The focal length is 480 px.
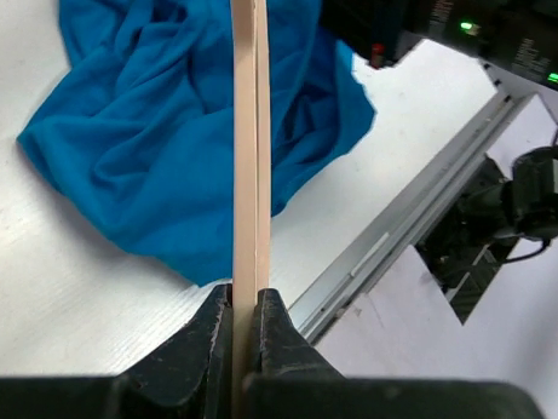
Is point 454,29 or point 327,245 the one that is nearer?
point 454,29

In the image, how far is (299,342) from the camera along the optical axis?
97mm

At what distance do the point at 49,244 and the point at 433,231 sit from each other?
408 millimetres

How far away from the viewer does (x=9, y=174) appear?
340mm

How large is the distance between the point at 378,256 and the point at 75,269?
0.303m

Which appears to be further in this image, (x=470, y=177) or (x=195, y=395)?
(x=470, y=177)

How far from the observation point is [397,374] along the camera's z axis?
478 mm

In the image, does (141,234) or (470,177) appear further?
(470,177)

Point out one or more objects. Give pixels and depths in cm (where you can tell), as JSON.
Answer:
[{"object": "hanger", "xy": [248, 131]}, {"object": "shirt", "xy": [155, 131], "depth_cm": 36.1}]

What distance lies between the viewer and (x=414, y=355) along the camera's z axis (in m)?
0.497

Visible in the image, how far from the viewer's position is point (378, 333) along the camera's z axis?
0.476 metres

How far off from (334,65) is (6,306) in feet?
1.006

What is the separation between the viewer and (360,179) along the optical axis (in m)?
0.518

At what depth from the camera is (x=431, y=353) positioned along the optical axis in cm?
51.1

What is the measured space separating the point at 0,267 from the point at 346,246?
1.017 ft

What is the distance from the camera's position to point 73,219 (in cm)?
35.5

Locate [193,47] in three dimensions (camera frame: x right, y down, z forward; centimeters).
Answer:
(-6.8, -12.8, 38.5)

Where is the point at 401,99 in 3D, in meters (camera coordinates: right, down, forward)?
(0.148, -0.132, 0.589)
